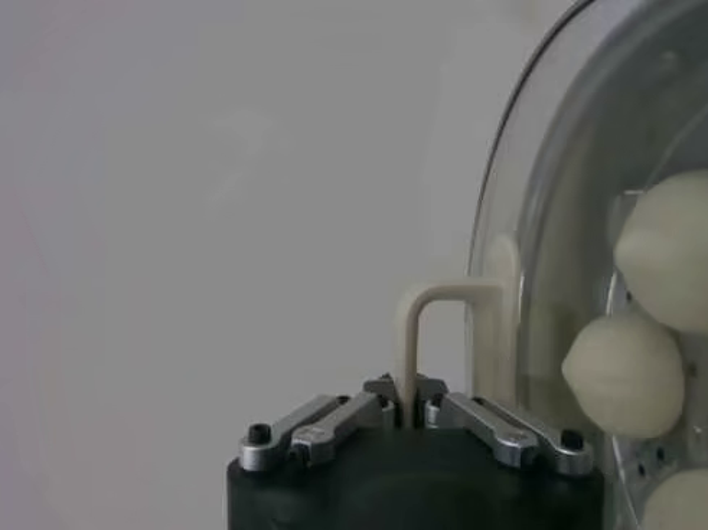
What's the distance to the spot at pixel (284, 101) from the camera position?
20.2in or so.

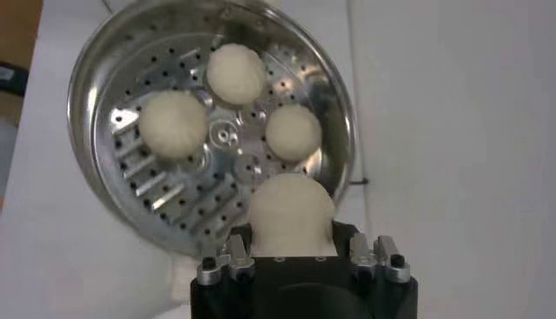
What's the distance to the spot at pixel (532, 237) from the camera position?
13.2in or so.

